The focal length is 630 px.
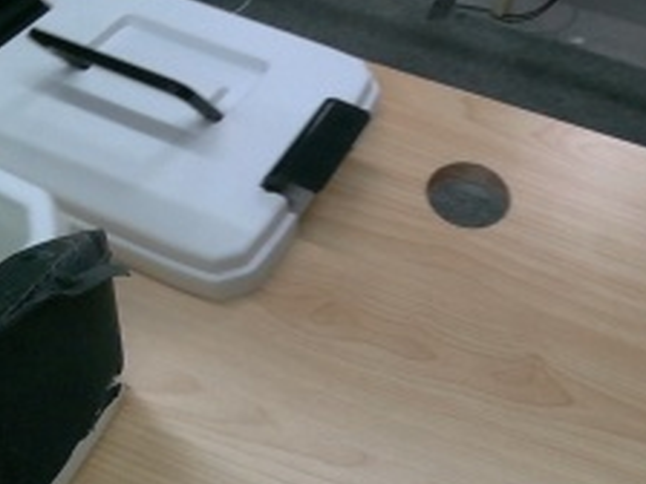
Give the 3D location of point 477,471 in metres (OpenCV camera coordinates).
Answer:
(0.067, 0.099, 0.271)

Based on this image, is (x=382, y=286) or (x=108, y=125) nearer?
(x=382, y=286)

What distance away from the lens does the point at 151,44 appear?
15.84 inches

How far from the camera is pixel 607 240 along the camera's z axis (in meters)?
0.338

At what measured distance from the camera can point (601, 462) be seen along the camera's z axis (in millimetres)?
271

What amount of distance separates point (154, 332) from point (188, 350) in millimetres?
20

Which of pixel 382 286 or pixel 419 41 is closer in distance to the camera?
pixel 382 286

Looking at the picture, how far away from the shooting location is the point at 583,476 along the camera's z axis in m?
0.268

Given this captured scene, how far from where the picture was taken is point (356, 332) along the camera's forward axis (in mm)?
309

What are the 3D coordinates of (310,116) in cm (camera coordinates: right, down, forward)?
(-0.7, -6.9, 34.5)

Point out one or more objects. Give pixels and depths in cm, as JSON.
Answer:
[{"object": "black handle", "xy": [125, 70], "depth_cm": 32.9}, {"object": "side latch", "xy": [315, 142], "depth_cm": 32.8}]

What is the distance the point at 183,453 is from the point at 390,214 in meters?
0.161

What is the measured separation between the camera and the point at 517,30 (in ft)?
4.677

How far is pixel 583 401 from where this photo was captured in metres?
0.287

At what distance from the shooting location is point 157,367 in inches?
11.87

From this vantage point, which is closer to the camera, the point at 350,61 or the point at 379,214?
the point at 379,214

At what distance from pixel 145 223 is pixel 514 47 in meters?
1.273

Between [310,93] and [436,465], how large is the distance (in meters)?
0.214
